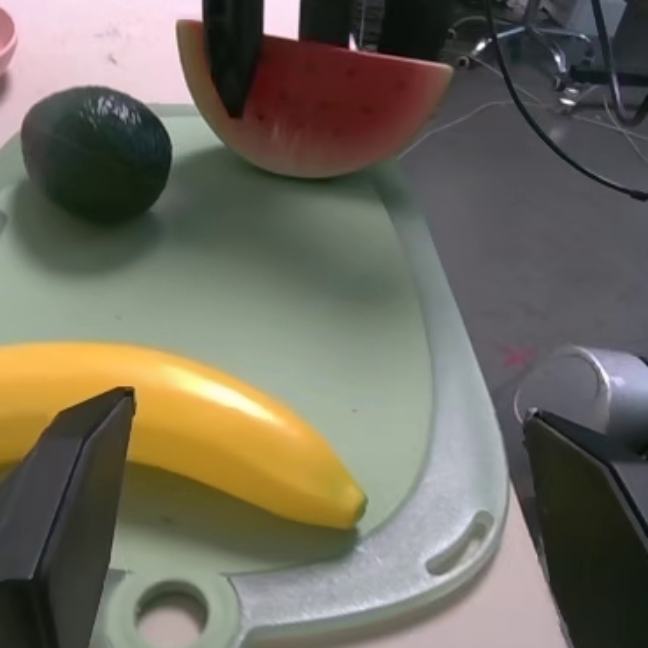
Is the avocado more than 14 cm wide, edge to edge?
no
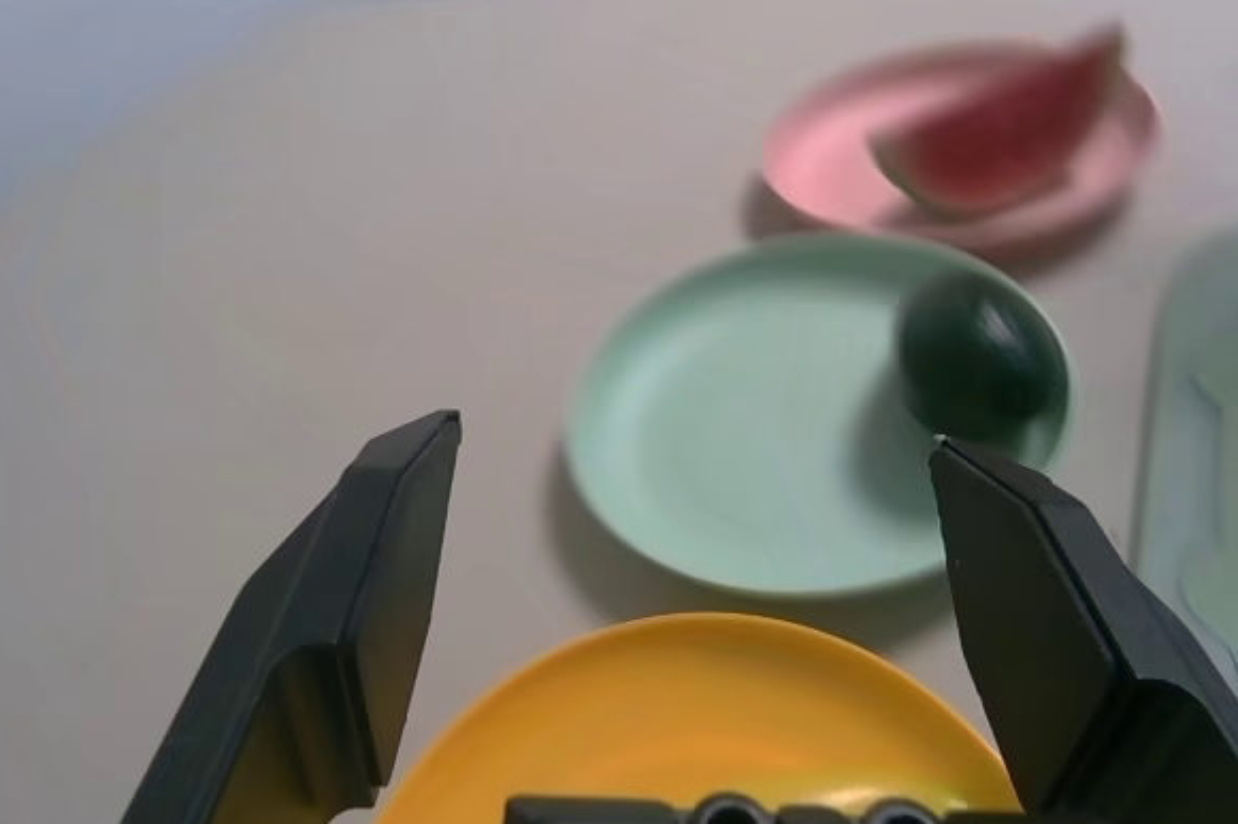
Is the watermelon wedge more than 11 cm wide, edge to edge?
no
